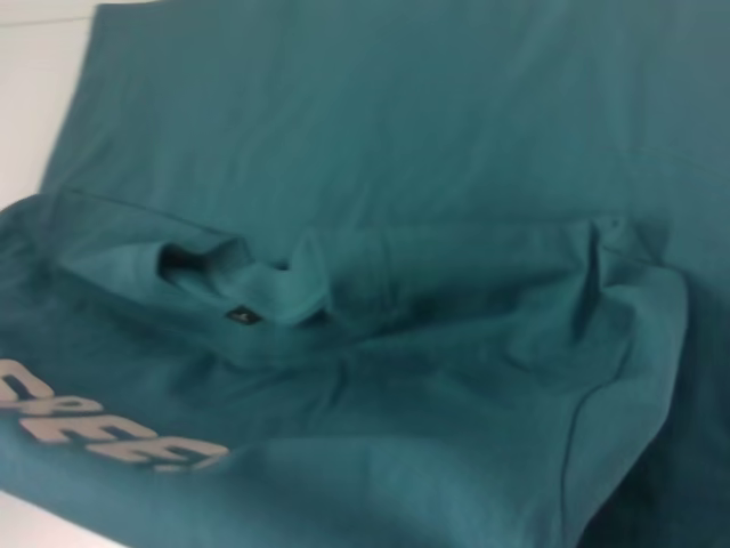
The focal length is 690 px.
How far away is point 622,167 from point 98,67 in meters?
0.43

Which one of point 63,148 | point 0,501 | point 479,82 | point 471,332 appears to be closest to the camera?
point 471,332

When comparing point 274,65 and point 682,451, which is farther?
point 274,65

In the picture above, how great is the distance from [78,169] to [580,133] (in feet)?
1.23

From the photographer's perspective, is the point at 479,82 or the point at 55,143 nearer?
the point at 479,82

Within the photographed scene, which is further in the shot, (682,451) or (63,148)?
(63,148)

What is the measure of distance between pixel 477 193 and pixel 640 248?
91 mm

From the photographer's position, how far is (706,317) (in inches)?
12.30

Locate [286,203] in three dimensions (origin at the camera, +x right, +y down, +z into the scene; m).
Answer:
(-0.054, -0.046, 0.436)

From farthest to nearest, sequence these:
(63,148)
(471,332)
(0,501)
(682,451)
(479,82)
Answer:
1. (63,148)
2. (0,501)
3. (479,82)
4. (471,332)
5. (682,451)

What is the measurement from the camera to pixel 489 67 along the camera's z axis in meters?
0.40

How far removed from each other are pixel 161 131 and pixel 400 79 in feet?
0.63

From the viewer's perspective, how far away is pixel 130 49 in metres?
0.56

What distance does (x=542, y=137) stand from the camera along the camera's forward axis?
375 mm

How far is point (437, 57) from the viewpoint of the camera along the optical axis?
42.4cm

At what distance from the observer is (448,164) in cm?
39.4

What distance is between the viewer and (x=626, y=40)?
373mm

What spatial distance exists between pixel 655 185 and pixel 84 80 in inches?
18.09

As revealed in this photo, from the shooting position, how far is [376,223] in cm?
40.2

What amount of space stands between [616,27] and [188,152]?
0.952 feet

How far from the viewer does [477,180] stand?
383 millimetres

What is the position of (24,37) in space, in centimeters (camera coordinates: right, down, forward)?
(-32.1, -22.1, 64.5)

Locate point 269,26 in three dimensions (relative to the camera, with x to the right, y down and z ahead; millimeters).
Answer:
(-74, -180, 502)
